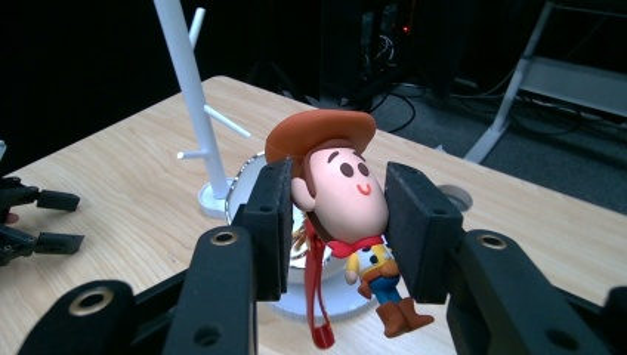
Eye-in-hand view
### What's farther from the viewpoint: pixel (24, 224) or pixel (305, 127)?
pixel (24, 224)

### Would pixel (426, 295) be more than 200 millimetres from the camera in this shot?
No

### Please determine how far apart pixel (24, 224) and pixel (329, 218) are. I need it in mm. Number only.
480

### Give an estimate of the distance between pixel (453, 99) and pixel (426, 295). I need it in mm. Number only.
1956

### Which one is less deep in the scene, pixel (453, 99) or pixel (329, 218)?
pixel (329, 218)

